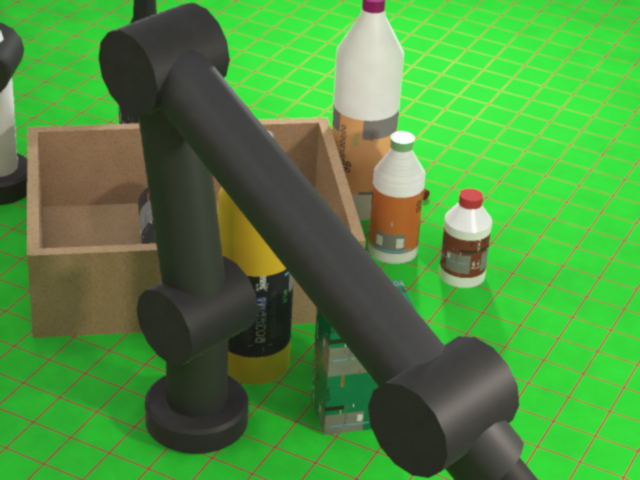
Find the distance between the bottle near (366, 99) and the camera. (Unit: m)
2.08 m

What's the distance from my viewpoint to the spot at (3, 83) in m?
2.07 m

Please tell me the depth of the spot at (115, 59) as seen from the camera. (Unit: m)
1.58 m

